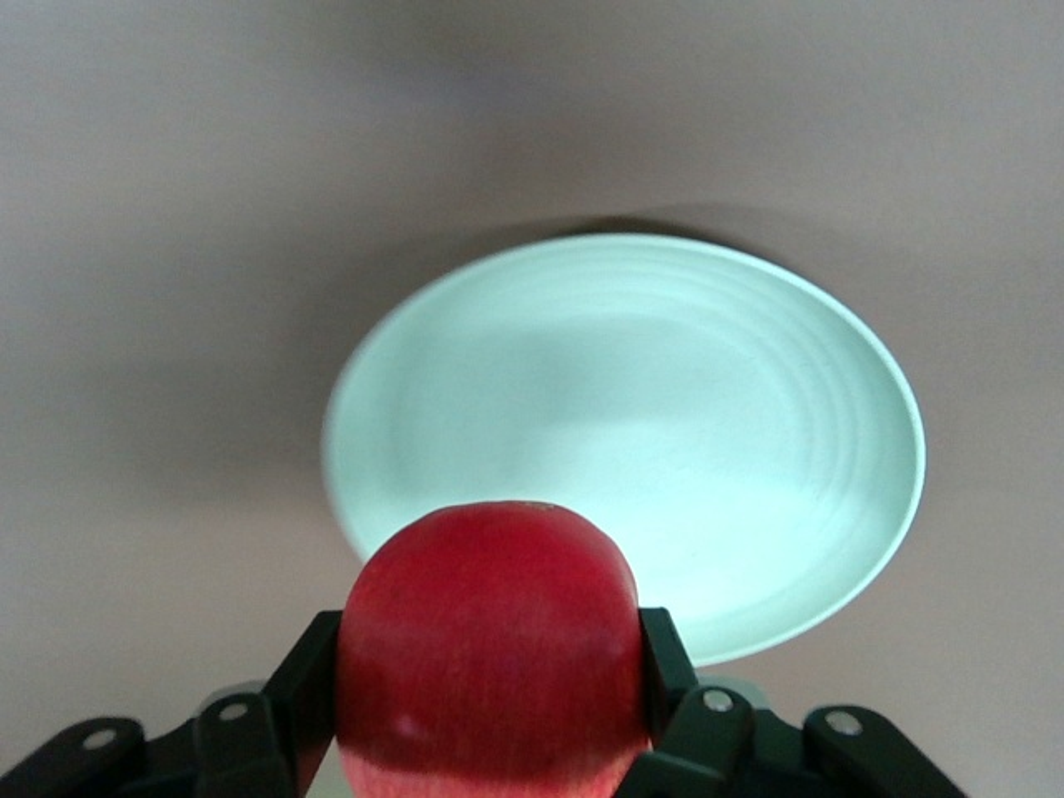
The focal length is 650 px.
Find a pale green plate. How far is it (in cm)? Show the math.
Location: (662, 386)
Endpoints: (362, 343), (911, 520)
Apparent span = √((911 − 362)² + (520 − 343)²) = 577 px
Actual span ≈ 21.6 cm
Distance from the camera = focal length × actual span / apparent span = 650 × 21.6 / 577 = 24.3 cm
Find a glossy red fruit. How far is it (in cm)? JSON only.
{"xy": [489, 655], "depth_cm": 11.8}
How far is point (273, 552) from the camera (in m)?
0.327
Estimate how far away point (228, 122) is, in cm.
20.2
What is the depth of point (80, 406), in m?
0.279
